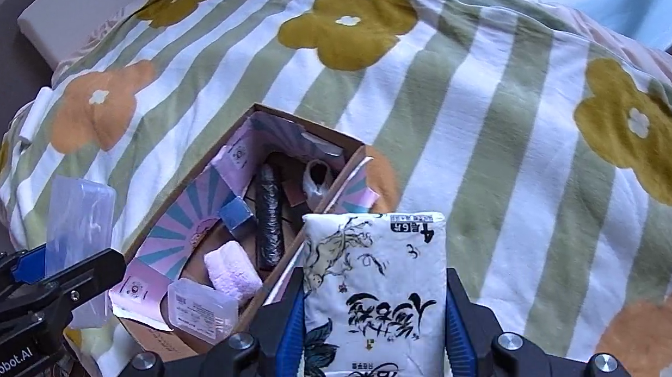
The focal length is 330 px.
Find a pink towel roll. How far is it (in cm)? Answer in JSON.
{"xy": [234, 274], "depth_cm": 35.4}
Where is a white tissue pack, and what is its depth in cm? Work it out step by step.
Location: (376, 272)
Edges: (304, 304), (445, 305)
Size in pixels = sqrt((445 - 304)^2 + (305 - 304)^2) = 141 px
Actual size: about 4.4 cm
Distance from the camera = focal length * actual size / size in pixels = 330 * 4.4 / 141 = 10.3 cm
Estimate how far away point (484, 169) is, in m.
0.438
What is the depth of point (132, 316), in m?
0.283
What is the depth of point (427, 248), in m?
0.100
